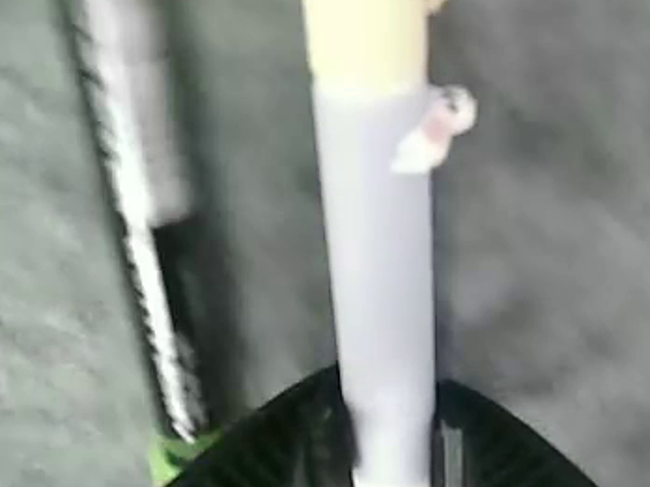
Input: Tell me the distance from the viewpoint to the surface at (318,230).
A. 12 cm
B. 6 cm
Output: A
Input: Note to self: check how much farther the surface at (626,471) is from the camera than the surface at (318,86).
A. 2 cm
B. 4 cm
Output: B
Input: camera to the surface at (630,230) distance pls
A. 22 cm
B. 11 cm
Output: B
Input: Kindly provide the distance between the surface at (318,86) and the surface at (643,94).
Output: 4 cm
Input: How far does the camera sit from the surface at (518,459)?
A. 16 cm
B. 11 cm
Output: B
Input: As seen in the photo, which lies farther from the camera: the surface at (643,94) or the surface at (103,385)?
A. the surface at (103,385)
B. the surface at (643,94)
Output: A
